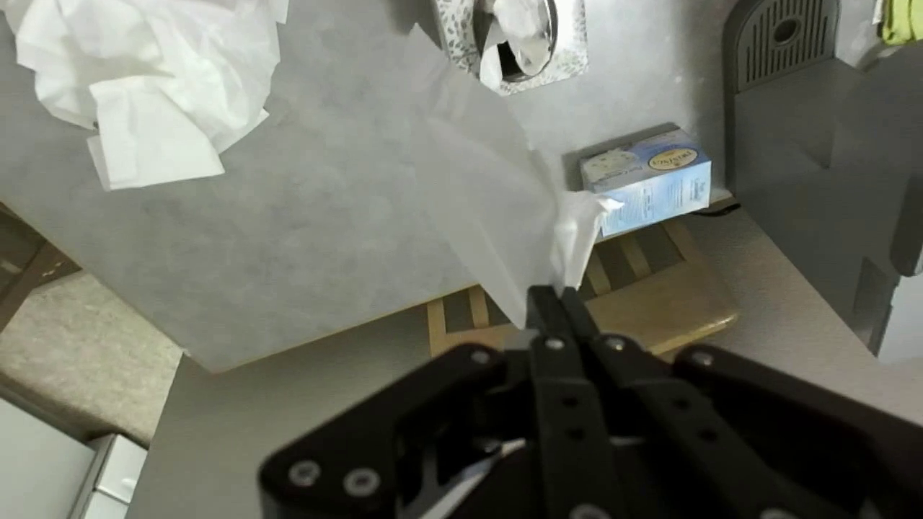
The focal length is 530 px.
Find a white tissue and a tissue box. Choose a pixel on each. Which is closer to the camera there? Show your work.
White tissue: at (155, 67), depth ≈ 46.4 cm
Tissue box: at (652, 174), depth ≈ 59.8 cm
Compare the depths: 46.4 < 59.8
Closer to the camera: white tissue
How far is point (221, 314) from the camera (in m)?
0.798
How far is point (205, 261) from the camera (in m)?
0.726
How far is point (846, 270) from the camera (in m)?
0.493
